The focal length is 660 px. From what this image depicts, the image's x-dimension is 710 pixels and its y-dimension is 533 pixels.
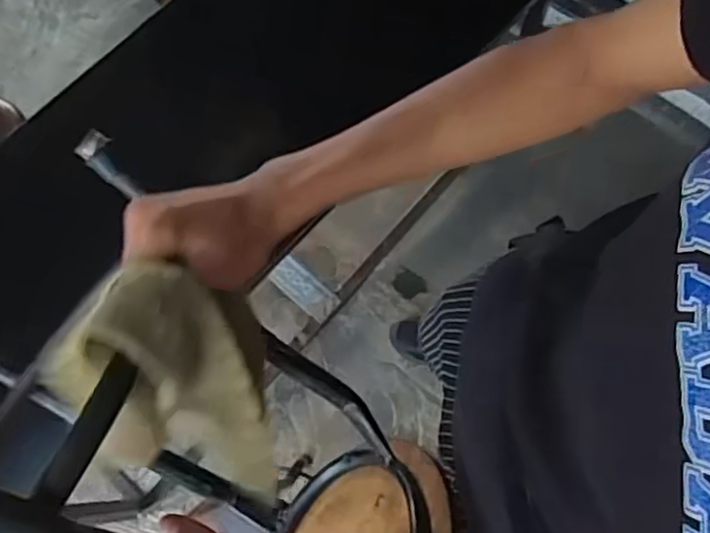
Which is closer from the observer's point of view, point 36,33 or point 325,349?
point 325,349

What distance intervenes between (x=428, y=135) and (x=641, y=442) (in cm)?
23.2

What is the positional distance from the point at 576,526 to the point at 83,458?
10.42 inches

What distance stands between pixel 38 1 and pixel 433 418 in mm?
1545

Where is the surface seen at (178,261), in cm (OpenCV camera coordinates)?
(-10.7, -0.4, 40.6)

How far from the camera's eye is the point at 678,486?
0.286 metres

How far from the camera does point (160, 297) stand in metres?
0.378

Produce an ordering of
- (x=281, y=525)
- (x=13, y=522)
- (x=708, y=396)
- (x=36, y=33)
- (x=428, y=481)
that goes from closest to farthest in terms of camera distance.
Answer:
1. (x=708, y=396)
2. (x=13, y=522)
3. (x=428, y=481)
4. (x=281, y=525)
5. (x=36, y=33)

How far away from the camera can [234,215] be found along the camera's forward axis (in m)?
0.434

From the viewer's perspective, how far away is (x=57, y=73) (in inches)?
69.86

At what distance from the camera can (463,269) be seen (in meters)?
1.590

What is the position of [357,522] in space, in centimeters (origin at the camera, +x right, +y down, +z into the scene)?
(0.2, 23.8, 63.0)

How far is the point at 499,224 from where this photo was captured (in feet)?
5.157

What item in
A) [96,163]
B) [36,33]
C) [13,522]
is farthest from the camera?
[36,33]

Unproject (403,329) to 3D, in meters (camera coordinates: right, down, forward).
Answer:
(0.110, 0.140, 1.497)

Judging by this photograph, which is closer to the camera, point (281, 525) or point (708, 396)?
point (708, 396)

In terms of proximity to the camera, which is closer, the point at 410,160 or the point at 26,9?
the point at 410,160

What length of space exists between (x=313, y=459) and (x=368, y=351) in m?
0.263

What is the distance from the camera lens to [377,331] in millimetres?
1541

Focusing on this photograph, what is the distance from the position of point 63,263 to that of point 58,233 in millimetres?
47

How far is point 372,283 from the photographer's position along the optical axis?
1.579m

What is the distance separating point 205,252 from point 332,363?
1126mm

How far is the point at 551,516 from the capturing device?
0.393 metres
